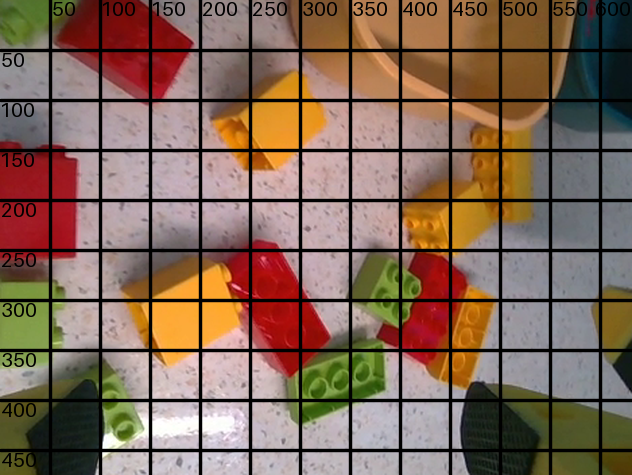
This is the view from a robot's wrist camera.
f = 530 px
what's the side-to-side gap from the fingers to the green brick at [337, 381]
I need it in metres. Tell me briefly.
I'd say 0.032 metres to the right.

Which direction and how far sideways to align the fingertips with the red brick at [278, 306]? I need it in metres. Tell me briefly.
Approximately 0.002 metres to the left.

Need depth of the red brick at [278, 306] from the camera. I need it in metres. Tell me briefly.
0.261 metres or so.

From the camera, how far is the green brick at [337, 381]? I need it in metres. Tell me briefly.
Its depth is about 0.304 metres.

